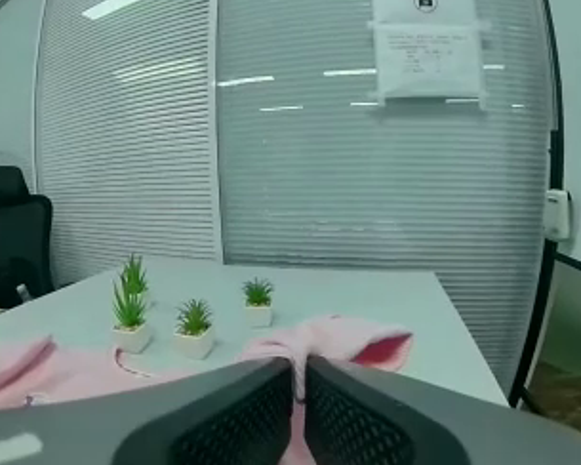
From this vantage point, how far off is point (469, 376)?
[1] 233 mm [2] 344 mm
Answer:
[2]
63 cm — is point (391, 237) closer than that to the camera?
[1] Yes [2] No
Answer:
[2]
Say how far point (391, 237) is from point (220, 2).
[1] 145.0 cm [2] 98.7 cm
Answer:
[2]
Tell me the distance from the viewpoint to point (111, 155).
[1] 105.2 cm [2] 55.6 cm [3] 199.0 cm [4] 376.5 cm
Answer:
[1]
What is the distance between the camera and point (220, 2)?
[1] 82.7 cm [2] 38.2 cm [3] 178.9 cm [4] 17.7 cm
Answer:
[1]
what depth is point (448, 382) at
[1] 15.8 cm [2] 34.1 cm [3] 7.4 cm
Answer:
[2]
